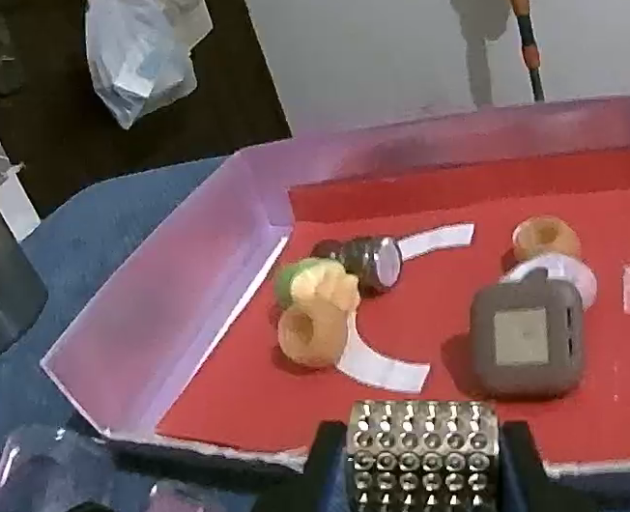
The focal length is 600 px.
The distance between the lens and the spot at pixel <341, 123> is 155.7 cm.
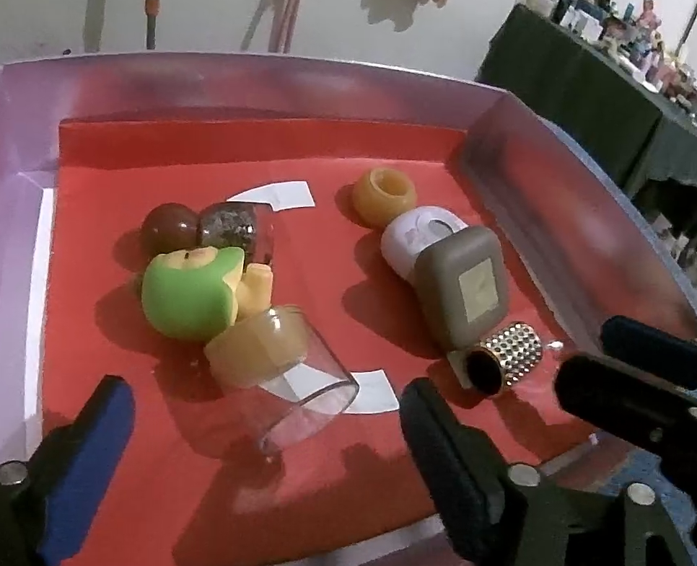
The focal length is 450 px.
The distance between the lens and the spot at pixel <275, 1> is 103.1 cm.
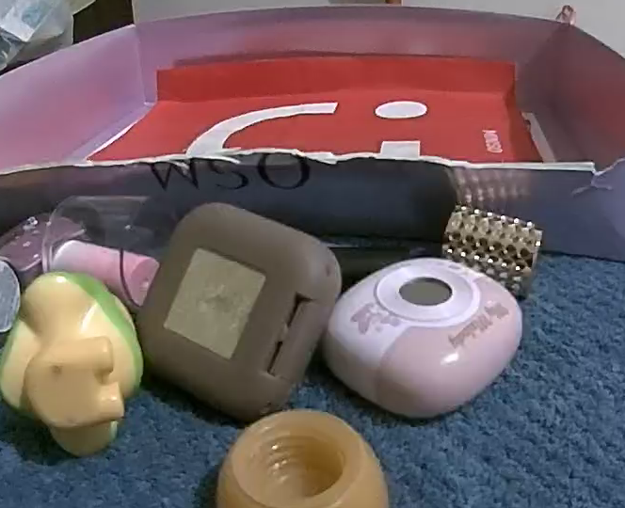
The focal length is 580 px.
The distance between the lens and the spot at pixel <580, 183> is 18.1 cm.
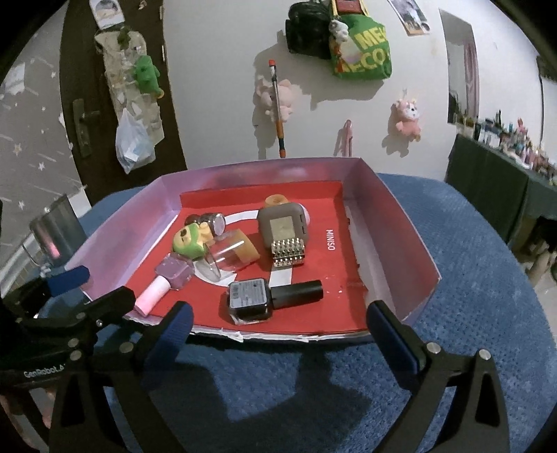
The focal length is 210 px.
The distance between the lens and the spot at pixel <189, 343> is 15.0 cm.
